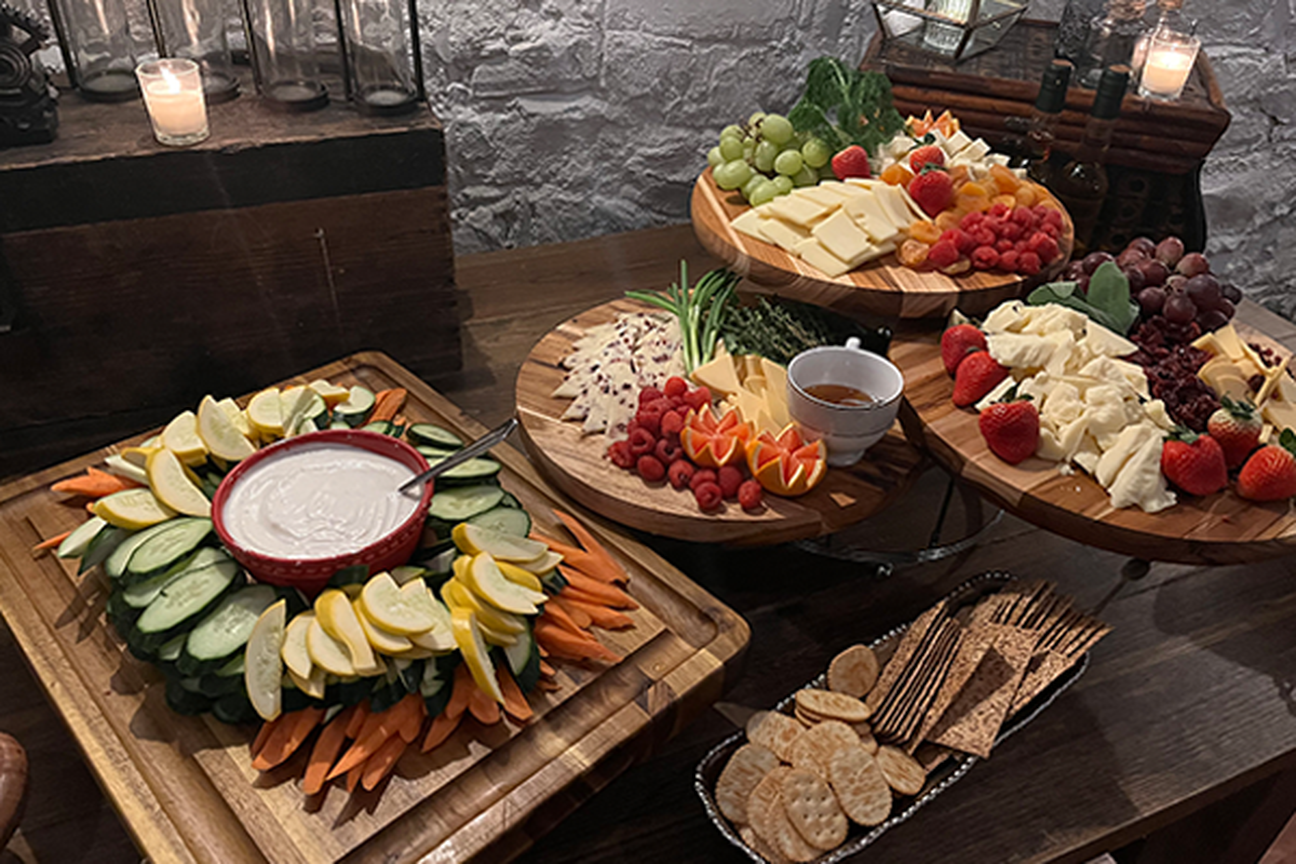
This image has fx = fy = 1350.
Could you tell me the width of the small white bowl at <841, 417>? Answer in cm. 9.7 centimeters
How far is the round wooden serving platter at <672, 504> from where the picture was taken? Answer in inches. 43.2 inches
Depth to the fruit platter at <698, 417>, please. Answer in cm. 113.7 centimeters
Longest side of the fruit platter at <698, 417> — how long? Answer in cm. 34.5 centimeters
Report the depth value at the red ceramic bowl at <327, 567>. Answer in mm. 947 millimeters
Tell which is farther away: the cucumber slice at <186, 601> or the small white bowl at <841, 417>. The small white bowl
